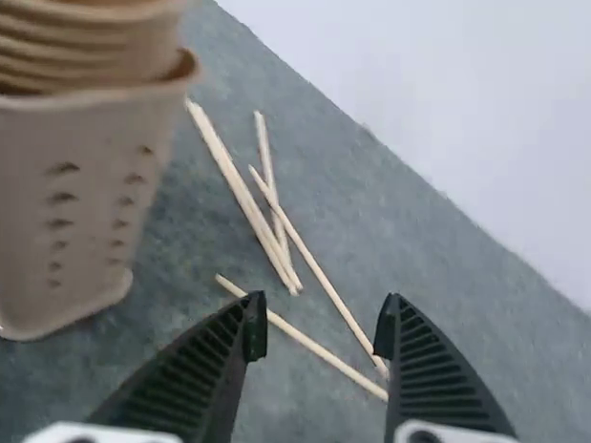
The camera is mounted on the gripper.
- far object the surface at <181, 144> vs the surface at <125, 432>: The surface at <181, 144>
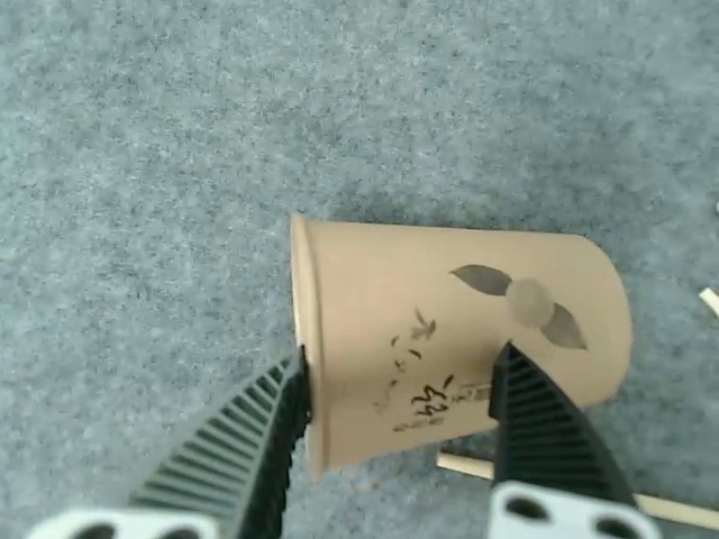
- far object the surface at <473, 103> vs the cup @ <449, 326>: The surface at <473, 103>
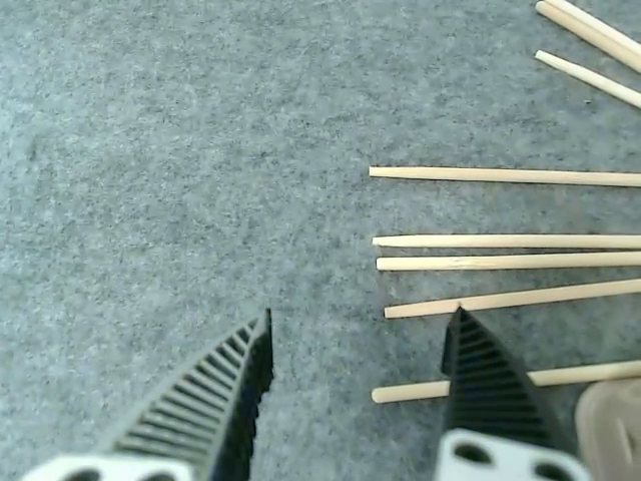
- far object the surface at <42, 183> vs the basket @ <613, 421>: The surface at <42, 183>
